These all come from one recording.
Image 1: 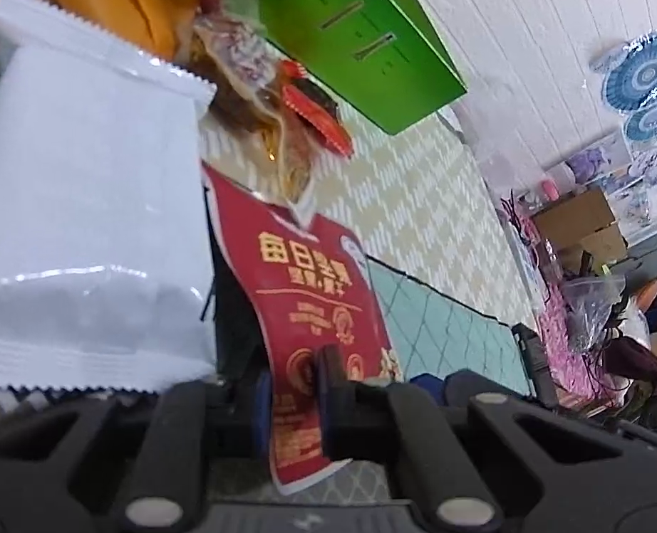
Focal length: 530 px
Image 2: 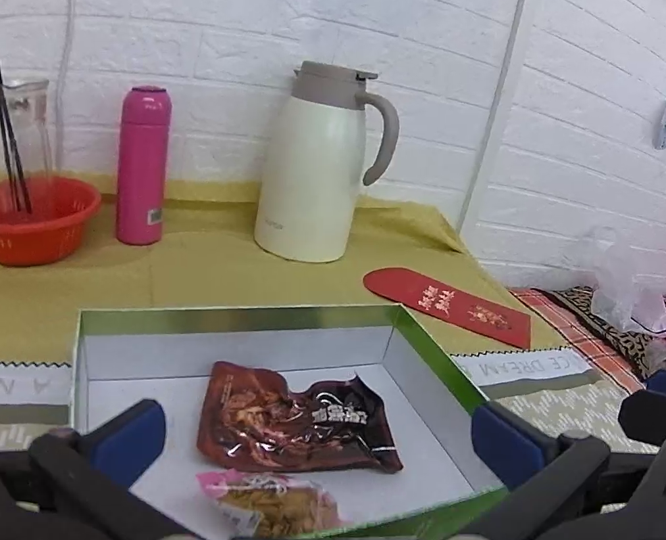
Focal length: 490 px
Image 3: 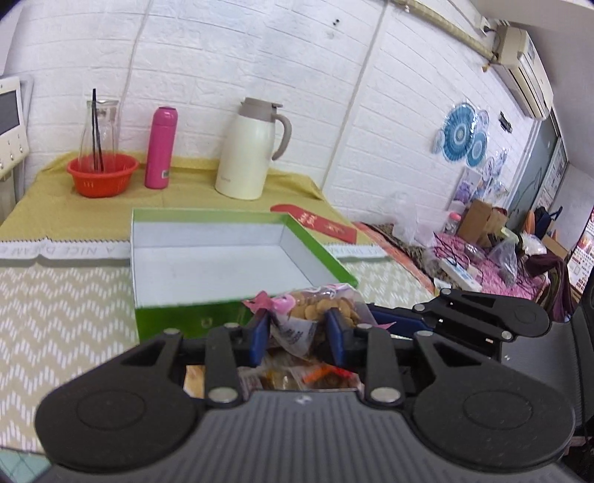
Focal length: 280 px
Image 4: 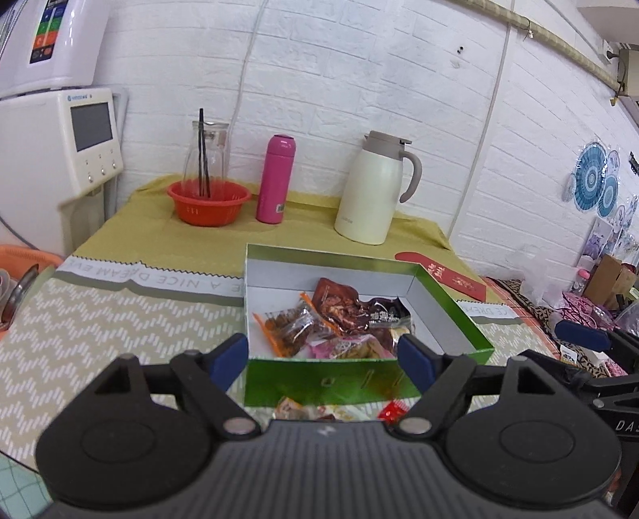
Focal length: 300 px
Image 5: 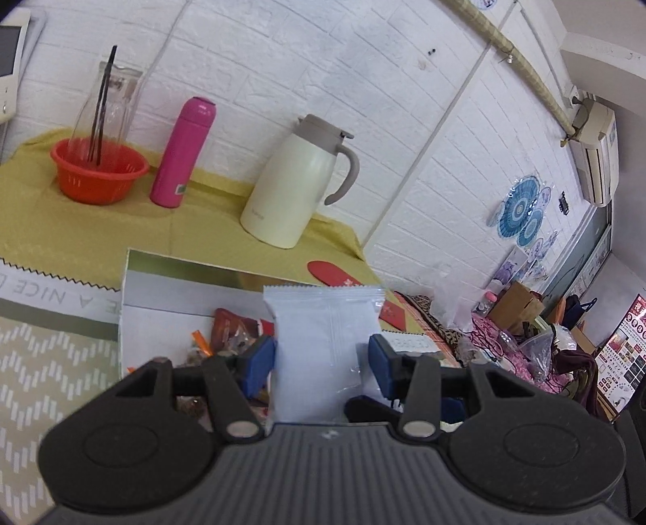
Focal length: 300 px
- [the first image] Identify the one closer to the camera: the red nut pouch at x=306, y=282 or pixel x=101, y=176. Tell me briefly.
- Should be pixel x=101, y=176.
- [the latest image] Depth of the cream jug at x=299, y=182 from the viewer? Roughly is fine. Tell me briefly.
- Looks like 0.53 m.
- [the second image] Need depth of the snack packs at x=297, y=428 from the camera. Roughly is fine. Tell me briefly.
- About 0.34 m.
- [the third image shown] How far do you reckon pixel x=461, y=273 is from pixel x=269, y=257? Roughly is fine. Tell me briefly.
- roughly 0.73 m
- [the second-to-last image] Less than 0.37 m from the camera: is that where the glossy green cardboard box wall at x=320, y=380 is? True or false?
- true
